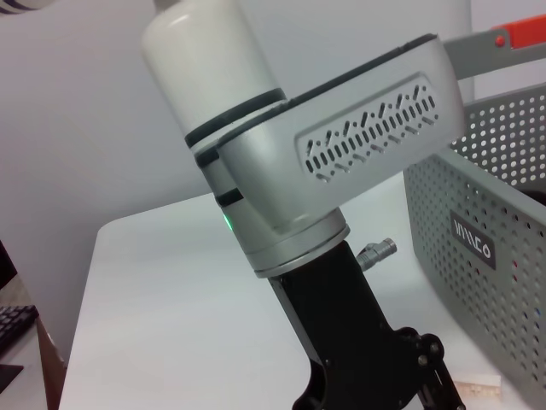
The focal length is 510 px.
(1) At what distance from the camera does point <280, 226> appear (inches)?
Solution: 8.6 in
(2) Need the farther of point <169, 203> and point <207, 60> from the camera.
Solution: Point <169, 203>
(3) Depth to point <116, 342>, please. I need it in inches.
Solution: 19.6 in
